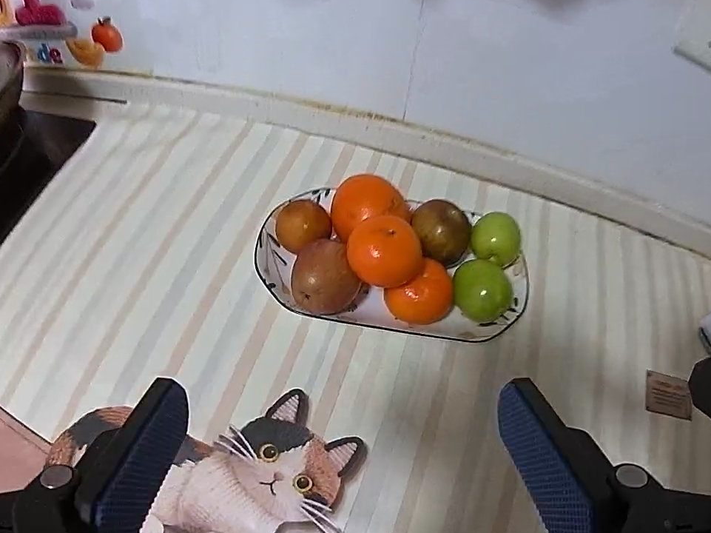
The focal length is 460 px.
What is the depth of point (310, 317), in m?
0.42
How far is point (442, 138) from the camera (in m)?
0.52
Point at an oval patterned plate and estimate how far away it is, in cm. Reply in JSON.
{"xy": [273, 260], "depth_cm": 44.4}
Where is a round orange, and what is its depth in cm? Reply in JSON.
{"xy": [384, 251], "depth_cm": 36.1}
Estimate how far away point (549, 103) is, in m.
0.44
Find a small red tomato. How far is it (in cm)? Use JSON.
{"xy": [105, 33], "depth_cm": 53.4}
